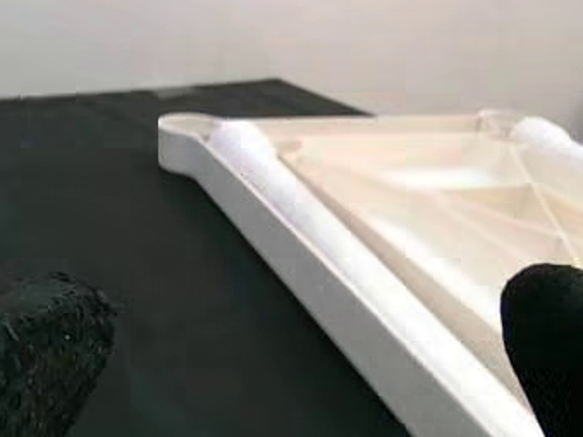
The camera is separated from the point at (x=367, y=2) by 91.3 centimetres.
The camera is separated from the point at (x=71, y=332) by 8.7 centimetres.
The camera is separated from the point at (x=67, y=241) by 44.5 centimetres.
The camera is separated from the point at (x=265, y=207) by 44.7 centimetres.
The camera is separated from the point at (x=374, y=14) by 92.8 centimetres.
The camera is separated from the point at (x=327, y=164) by 57.3 centimetres.
